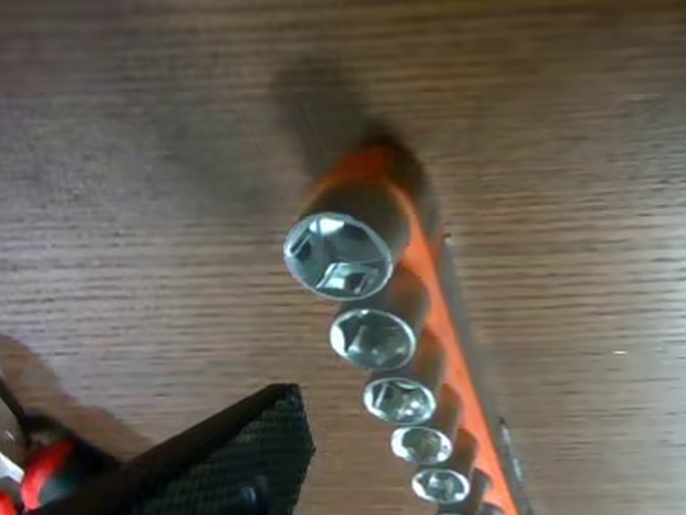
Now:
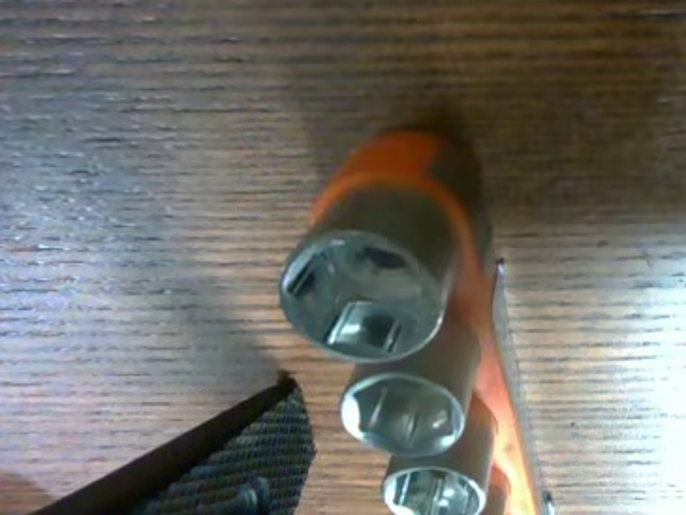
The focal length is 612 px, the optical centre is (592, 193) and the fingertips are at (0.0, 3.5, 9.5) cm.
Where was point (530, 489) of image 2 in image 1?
[481, 409]
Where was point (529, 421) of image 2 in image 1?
[480, 360]
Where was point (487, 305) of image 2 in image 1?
[434, 267]
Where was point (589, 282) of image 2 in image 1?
[514, 250]
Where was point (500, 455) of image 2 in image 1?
[451, 377]
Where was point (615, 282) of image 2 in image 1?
[534, 249]
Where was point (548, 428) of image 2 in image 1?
[497, 365]
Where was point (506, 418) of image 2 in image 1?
[454, 349]
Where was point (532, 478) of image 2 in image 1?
[483, 403]
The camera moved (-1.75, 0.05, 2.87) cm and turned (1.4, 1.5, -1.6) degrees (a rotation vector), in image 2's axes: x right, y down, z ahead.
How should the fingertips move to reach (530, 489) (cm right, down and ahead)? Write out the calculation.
Match in image 1: (481, 409)
Lens distortion: small
With the camera's turn undone = (481, 409) rotated by (-1.4, -1.5, 1.6) degrees = (457, 424)
Parallax in x = 457 - 530 = -73 px
Pixels from centre = 457 - 592 = -135 px
Depth = (focal length * move right - pixels from centre * move ahead) / parallax = (612 * (-1.75) - (-135) * 2.87) / (-73) = (-1071 - (-387.45)) / (-73) = -683.55 / (-73) = 9.4 cm
Right of the camera = (x - centre x) * depth / focal length = (530 - 592) * 9.4 / 612 = -1.0 cm
Down from the camera = (y - centre y) * depth / focal length = (489 - 193) * 9.4 / 612 = 4.5 cm
Offset = (right, down, depth) - fingertips = (-1.0, 4.5, 9.4) - (0.0, 3.5, 9.5) = (-1.0, 1.0, -0.1) cm
Between the fingers? yes
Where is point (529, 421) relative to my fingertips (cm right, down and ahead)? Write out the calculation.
Match in image 1: (480, 360)
Lens distortion: small
With the camera's turn undone = (480, 360) rotated by (-1.4, -1.5, 1.6) degrees = (458, 374)
Parallax in x = 458 - 529 = -71 px
Pixels from centre = 458 - 592 = -134 px
Depth = (focal length * move right - pixels from centre * move ahead) / parallax = (612 * (-1.75) - (-134) * 2.87) / (-71) = (-1071 - (-384.58)) / (-71) = -686.42 / (-71) = 9.7 cm
Right of the camera = (x - centre x) * depth / focal length = (529 - 592) * 9.7 / 612 = -1.0 cm
Down from the camera = (y - centre y) * depth / focal length = (421 - 193) * 9.7 / 612 = 3.6 cm
Offset = (right, down, depth) - fingertips = (-1.0, 3.6, 9.7) - (0.0, 3.5, 9.5) = (-1.0, 0.1, 0.2) cm
Between the fingers? yes
